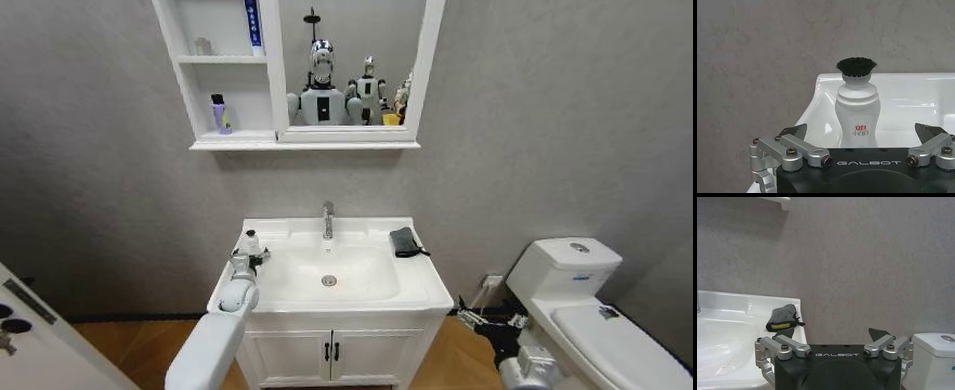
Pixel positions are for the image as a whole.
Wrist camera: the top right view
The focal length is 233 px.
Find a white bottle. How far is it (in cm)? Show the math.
Pixel: (858, 110)
Edge pixels: (835, 102), (879, 102)
Apparent size = 879 − 835 = 44 px
Physical size ≈ 4.0 cm
Distance = focal length × physical size ÷ apparent size = 233 × 4.0 ÷ 44 = 21.2 cm
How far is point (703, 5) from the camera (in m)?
0.443
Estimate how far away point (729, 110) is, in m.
0.517
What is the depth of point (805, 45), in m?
0.434
